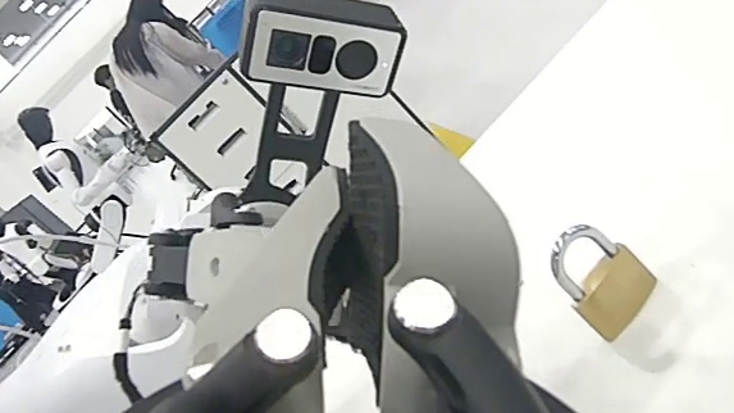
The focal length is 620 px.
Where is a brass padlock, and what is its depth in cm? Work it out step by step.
Pixel: (609, 298)
Opposite edges: (573, 301), (627, 248)
Size in pixels = sqrt((627 - 573)^2 + (301 - 248)^2) = 76 px
Real size: about 4.0 cm
Distance = focal length * real size / size in pixels = 620 * 4.0 / 76 = 32.6 cm
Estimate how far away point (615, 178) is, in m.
0.43
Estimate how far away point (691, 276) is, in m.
0.32
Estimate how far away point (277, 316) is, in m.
0.09
